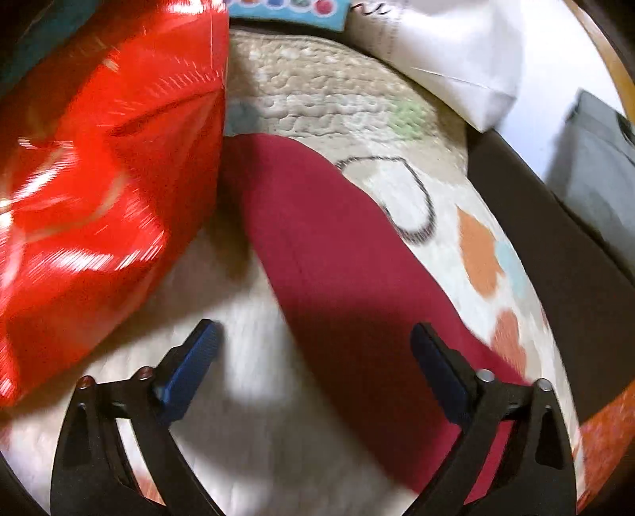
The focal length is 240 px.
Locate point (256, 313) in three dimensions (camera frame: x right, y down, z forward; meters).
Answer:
(-0.029, 0.026, 0.117)

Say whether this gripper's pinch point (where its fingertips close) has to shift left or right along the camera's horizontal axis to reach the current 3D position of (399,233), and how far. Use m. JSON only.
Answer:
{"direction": "right", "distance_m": 0.066}

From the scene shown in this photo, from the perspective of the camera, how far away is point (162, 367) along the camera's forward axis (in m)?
0.069

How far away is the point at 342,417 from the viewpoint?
10.2 centimetres

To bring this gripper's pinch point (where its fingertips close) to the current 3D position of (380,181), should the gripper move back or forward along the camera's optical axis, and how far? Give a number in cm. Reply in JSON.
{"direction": "forward", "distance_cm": 7.1}

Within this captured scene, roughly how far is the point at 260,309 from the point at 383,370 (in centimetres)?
7.2

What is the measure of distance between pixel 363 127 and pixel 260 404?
0.264m

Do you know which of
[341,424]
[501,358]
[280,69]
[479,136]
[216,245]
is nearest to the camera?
[341,424]

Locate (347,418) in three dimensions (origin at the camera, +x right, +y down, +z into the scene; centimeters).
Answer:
(1.7, 7.8, 10.3)

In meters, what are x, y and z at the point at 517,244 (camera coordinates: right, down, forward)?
(0.313, -0.025, 0.280)

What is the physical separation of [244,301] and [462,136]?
39.6 cm

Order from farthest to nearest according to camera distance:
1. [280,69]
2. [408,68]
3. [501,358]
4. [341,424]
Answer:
[408,68] > [280,69] > [501,358] > [341,424]

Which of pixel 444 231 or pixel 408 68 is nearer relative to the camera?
pixel 444 231

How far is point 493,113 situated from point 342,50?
241 millimetres

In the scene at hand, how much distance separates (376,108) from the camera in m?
0.242

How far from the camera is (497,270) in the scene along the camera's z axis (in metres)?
0.212

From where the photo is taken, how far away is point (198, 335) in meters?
0.089

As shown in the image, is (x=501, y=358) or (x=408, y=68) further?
(x=408, y=68)

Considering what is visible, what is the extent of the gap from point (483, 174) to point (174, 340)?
429 mm

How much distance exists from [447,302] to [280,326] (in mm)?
117

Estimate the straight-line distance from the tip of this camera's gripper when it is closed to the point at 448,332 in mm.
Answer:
91

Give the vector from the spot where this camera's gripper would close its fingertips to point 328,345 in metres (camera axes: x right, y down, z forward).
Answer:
(0.008, 0.008, -0.014)

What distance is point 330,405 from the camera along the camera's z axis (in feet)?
0.342

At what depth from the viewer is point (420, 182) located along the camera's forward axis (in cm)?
22.6

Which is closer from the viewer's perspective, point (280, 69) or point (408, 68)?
point (280, 69)

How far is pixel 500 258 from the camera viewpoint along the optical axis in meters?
0.228

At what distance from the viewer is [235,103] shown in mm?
158
